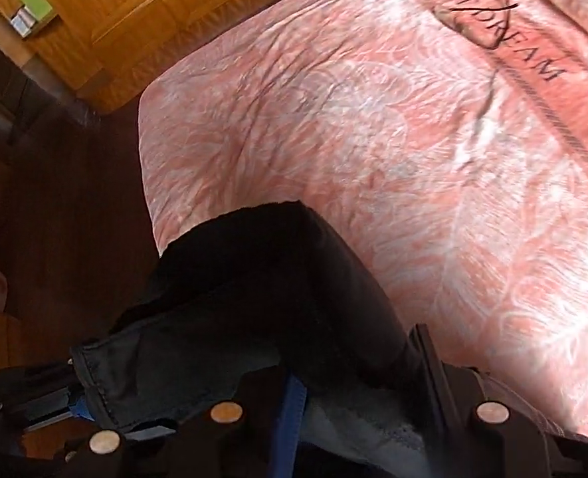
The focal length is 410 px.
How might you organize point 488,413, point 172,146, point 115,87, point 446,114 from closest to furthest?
point 488,413 < point 446,114 < point 172,146 < point 115,87

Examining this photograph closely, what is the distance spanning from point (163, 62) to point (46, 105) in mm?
1457

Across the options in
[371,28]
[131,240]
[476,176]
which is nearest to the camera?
[476,176]

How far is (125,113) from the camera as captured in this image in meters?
1.86

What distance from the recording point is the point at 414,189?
467mm

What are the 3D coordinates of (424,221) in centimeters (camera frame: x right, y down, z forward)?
(14.8, -2.1, 44.6)

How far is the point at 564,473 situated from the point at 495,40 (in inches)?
25.10

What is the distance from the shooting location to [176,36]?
1692mm

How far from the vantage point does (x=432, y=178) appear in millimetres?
464

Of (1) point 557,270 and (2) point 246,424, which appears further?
(1) point 557,270

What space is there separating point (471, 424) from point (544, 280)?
36.1 centimetres

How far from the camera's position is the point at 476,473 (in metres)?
0.06

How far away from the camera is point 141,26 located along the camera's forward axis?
1.59 meters

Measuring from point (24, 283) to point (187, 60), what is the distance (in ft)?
4.93

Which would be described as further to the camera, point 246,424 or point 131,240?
point 131,240

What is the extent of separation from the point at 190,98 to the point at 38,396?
0.68 metres

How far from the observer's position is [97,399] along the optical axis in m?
0.16

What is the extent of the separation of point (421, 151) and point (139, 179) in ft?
4.46

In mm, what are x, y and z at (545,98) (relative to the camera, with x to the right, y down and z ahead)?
(330, -192, 446)

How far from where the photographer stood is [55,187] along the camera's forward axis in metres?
1.91

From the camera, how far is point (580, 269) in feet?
1.14

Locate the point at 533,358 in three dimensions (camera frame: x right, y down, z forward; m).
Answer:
(0.230, 0.119, 0.337)
